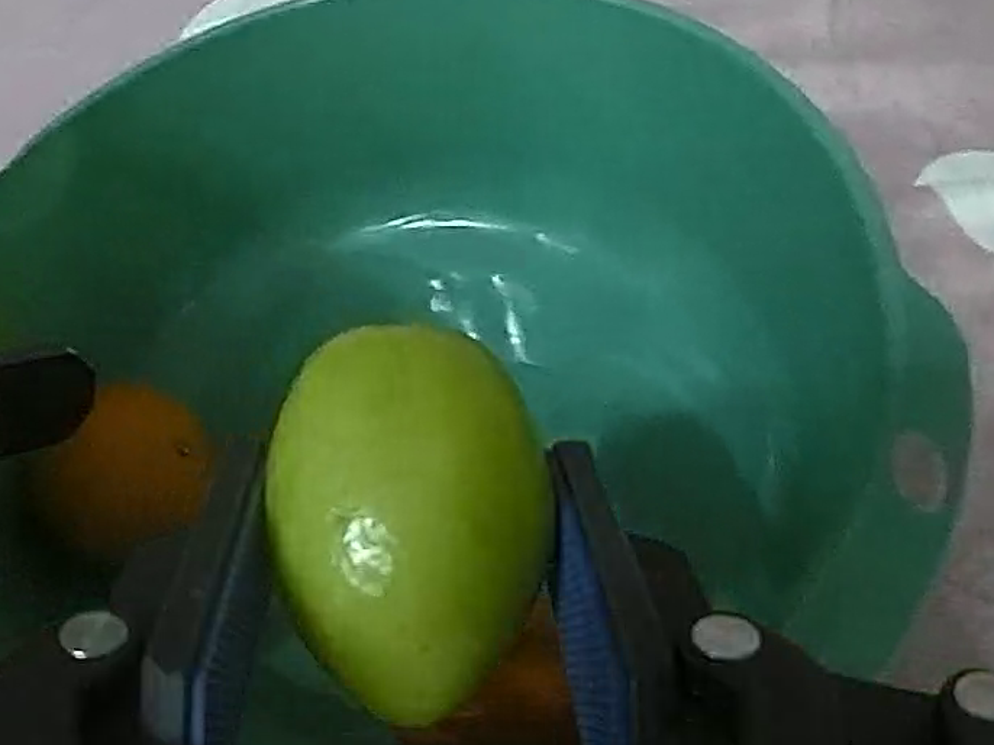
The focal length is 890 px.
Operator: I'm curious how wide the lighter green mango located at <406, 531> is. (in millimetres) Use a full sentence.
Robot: In reality, the lighter green mango located at <406, 531> is 35 mm wide.
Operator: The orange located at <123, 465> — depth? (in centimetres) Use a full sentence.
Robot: The camera is separated from the orange located at <123, 465> by 18.7 cm.
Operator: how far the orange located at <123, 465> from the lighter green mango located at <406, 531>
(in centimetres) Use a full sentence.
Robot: Measured in 3D, the distance from the orange located at <123, 465> to the lighter green mango located at <406, 531> is 11.4 cm.
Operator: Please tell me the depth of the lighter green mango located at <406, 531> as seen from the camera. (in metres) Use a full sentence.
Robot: The camera is separated from the lighter green mango located at <406, 531> by 0.095 m.
